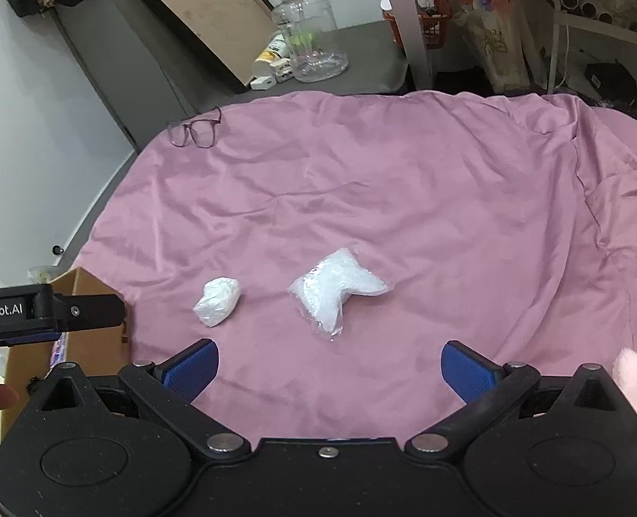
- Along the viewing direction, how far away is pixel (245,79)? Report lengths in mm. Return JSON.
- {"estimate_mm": 710}
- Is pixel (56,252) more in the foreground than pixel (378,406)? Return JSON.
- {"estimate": false}
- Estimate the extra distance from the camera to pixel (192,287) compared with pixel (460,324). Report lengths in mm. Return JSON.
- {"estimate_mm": 116}
